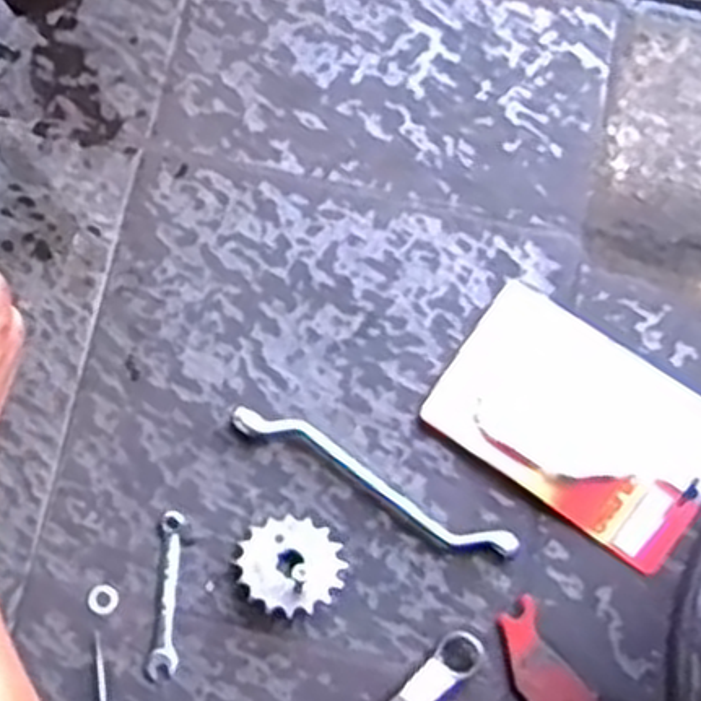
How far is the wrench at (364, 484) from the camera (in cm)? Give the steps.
Edges: (234, 408), (511, 559)
True size across the view ≈ 19.5 cm
Apparent size = √((511 - 234)² + (559 - 408)²) = 315 px
Focal length ≈ 1160 px
Depth = focal length × true size / apparent size = 1160 × 19.5 / 315 = 71.8 cm
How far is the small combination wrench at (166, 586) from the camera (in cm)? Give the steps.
Edges: (176, 511), (161, 681)
True size across the view ≈ 10.6 cm
Apparent size = √((176 - 161)² + (681 - 511)²) = 171 px
Depth = focal length × true size / apparent size = 1160 × 10.6 / 171 = 71.9 cm
